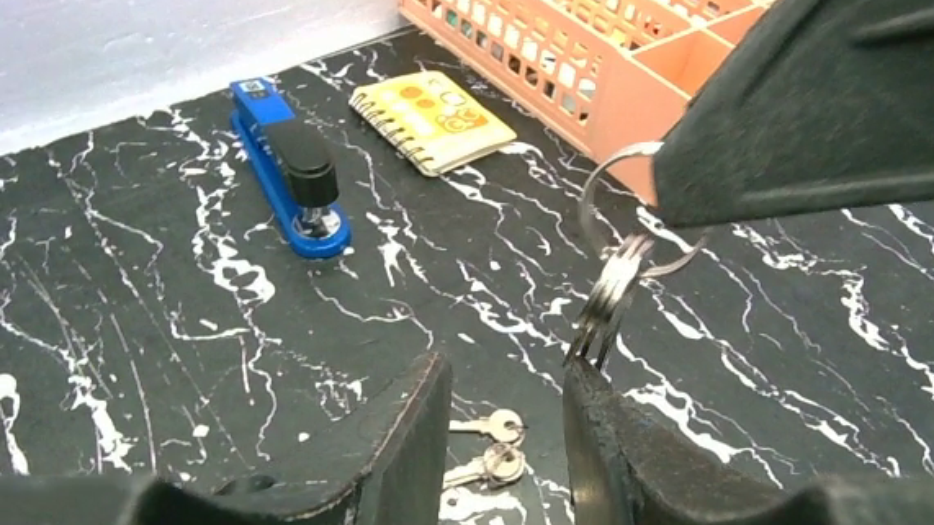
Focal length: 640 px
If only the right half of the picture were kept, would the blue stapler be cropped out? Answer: yes
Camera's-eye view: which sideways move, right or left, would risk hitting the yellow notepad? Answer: left
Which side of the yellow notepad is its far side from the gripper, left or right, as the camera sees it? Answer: left
